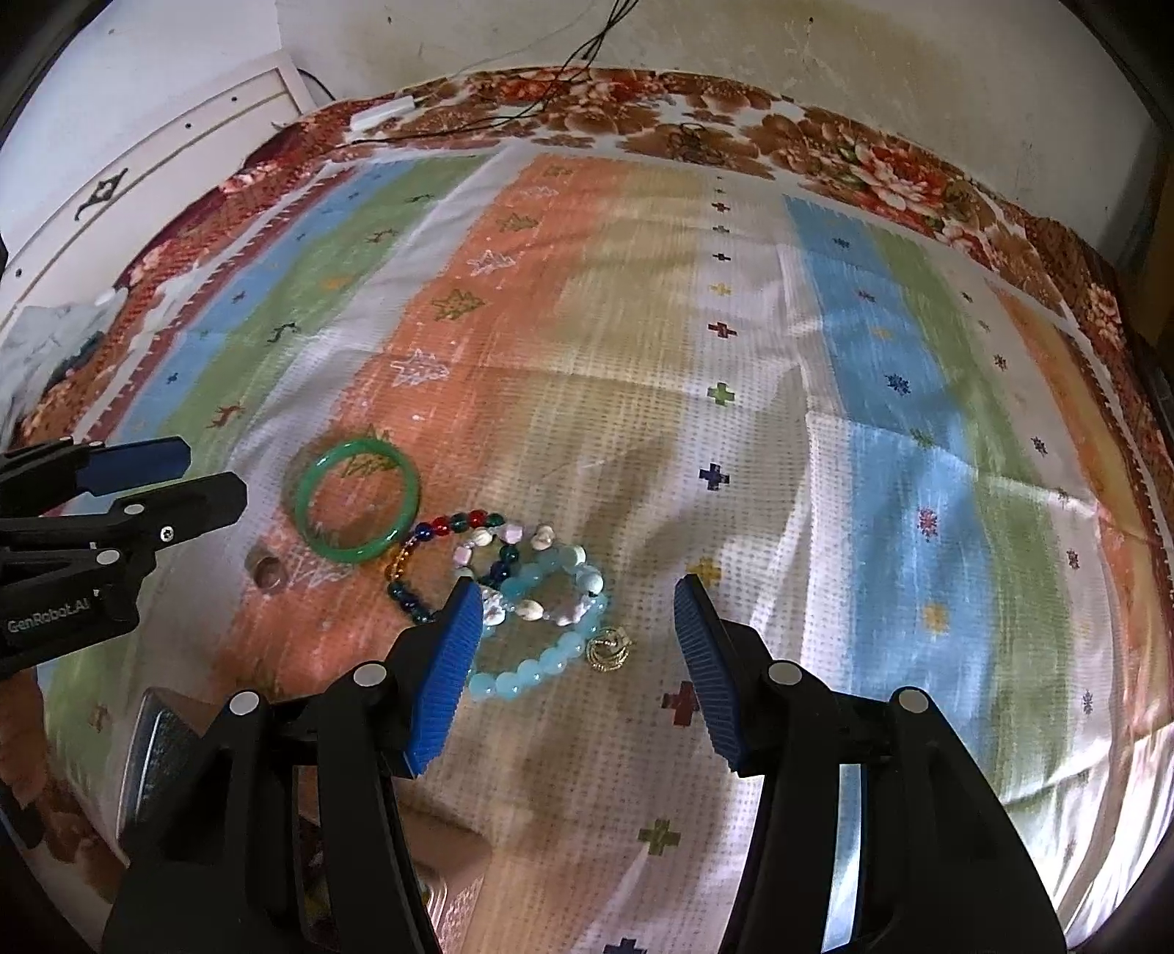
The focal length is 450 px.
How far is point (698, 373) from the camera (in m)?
0.265
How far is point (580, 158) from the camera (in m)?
0.470
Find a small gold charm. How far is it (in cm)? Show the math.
Location: (609, 650)
Edge pixels: (590, 664), (627, 636)
Size in pixels = sqrt((627 - 590)^2 + (664 - 636)^2) = 46 px
Physical size ≈ 2.0 cm
Depth = focal length * physical size / size in pixels = 450 * 2.0 / 46 = 19.6 cm
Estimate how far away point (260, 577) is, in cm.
19.2
